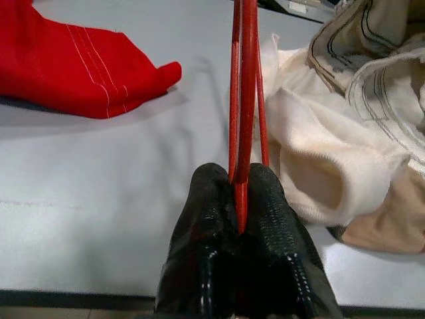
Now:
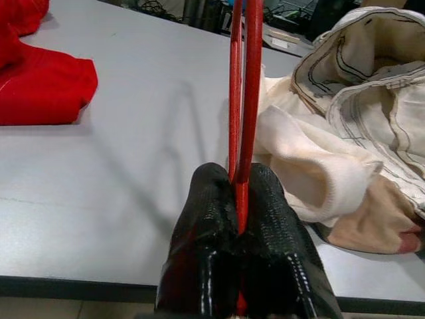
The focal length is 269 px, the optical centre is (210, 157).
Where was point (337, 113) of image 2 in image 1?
[359, 91]
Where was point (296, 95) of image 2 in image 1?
[313, 70]
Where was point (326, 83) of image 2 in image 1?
[347, 55]
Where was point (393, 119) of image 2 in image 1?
[424, 95]
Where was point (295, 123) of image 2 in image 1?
[308, 108]
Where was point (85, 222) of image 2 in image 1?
[75, 223]
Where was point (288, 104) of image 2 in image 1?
[303, 80]
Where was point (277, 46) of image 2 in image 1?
[294, 11]
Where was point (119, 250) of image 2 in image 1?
[111, 255]
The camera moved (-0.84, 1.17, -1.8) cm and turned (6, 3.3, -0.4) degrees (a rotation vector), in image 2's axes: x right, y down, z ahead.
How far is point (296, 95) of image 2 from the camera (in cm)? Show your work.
Match in image 1: (313, 70)
Lens distortion: small
With the camera's turn undone = (313, 70) rotated by (-6, -3.3, 0.4) degrees = (294, 102)
Disparity in y = 102 - 95 = 7 px, too small to triangulate
Depth by eye ≈ 33.0 cm
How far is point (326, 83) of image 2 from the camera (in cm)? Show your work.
Match in image 1: (347, 55)
Lens distortion: small
With the camera's turn undone = (347, 55) rotated by (-6, -3.3, 0.4) degrees = (325, 89)
Disparity in y = 89 - 83 = 6 px, too small to triangulate
Depth by eye ≈ 33.6 cm
